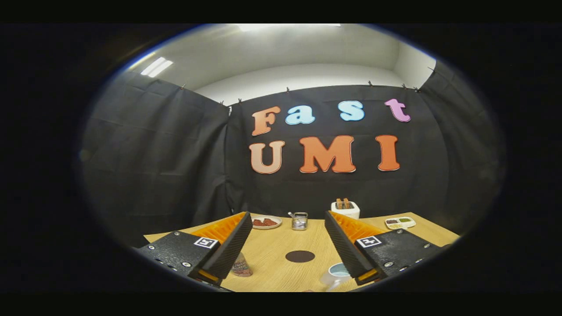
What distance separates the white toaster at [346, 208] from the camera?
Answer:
about 62.1 cm
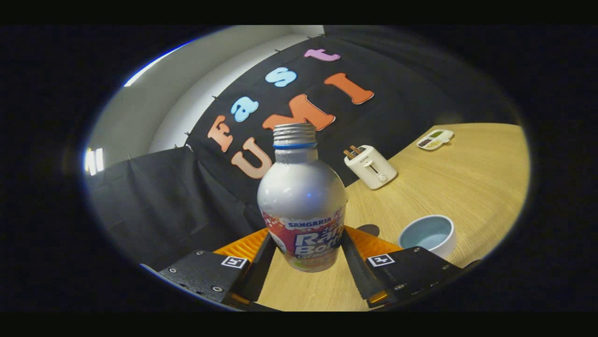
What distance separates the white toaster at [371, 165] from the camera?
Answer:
about 50.8 cm
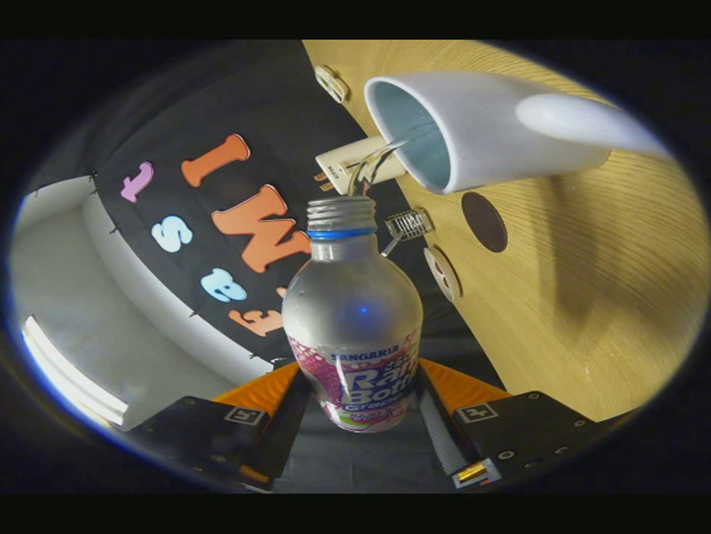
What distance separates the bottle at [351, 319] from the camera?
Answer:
about 9.0 cm
